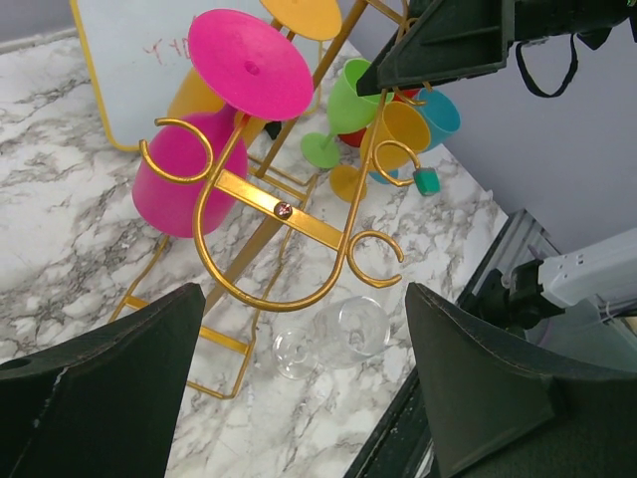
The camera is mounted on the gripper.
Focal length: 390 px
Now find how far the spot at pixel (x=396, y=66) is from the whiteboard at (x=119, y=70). Roughly 363 mm.
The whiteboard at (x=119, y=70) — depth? Roughly 459 mm.
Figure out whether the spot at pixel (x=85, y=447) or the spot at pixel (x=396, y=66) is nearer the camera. The spot at pixel (x=85, y=447).
